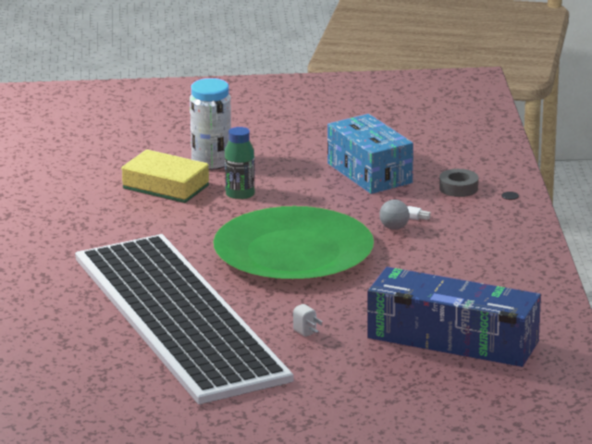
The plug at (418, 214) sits 3.48 m from the camera.
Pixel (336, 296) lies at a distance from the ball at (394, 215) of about 0.20 m.
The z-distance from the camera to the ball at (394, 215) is 3.44 m.
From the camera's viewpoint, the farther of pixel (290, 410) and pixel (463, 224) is pixel (463, 224).
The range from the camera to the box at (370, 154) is 3.54 m.
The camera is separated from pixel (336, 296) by 3.29 m.
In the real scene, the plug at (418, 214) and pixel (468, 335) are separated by 0.40 m, point to point.
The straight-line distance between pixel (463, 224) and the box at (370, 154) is 0.18 m.
